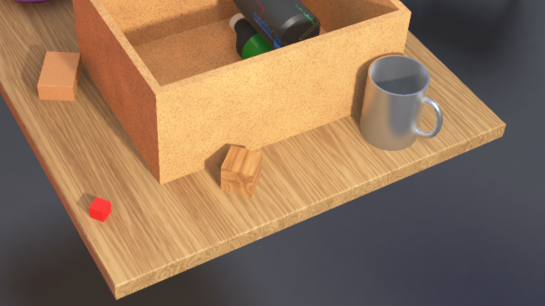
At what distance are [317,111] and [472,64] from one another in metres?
1.400

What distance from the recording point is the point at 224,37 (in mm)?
1549

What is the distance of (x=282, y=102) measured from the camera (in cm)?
133.8

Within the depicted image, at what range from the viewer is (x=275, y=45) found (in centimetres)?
137.9

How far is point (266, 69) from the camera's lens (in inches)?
50.12

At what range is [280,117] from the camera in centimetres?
135.8

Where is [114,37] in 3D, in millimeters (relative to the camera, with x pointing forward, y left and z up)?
(1279, 213, 157)

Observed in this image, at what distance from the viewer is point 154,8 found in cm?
149.0

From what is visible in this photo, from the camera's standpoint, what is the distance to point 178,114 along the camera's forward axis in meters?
1.245

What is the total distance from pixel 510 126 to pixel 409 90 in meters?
1.189

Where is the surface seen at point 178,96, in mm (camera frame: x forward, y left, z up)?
(1222, 122, 73)

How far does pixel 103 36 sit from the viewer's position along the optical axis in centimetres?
132.7

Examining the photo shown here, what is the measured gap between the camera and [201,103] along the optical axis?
4.113 feet

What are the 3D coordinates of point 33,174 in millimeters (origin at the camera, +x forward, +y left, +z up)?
(2306, 581, -53)
